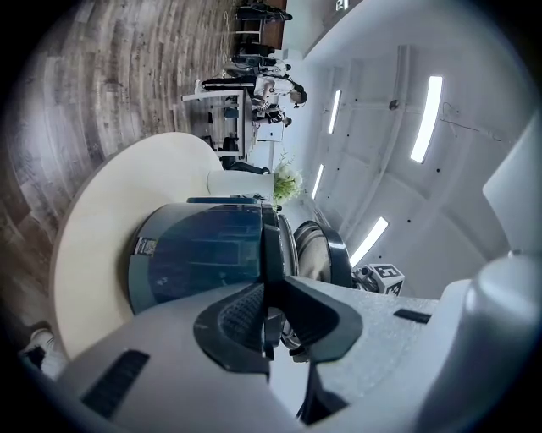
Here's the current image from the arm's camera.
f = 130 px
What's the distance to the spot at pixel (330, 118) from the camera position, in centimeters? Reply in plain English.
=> Looking through the camera, the spot at pixel (330, 118) is about 362.8 centimeters away.
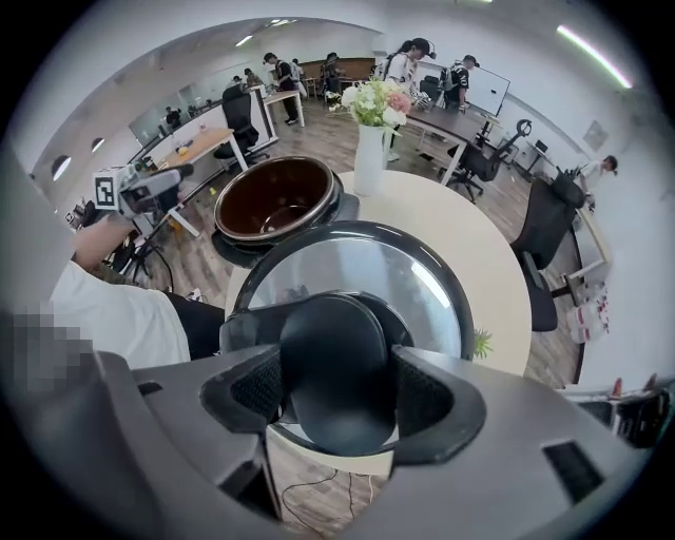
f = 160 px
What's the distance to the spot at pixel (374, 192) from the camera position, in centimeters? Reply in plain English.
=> Looking through the camera, the spot at pixel (374, 192) is about 53.0 centimeters away.
